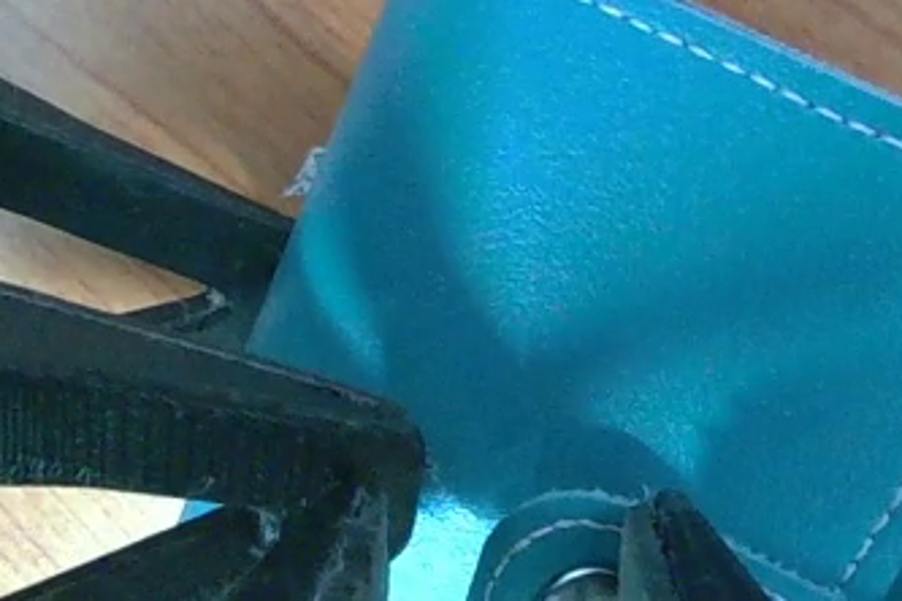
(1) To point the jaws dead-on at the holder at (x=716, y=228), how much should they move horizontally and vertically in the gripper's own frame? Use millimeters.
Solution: 18 millimeters right, 24 millimeters up
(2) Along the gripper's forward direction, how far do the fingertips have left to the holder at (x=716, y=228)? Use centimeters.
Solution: 1.3 centimeters
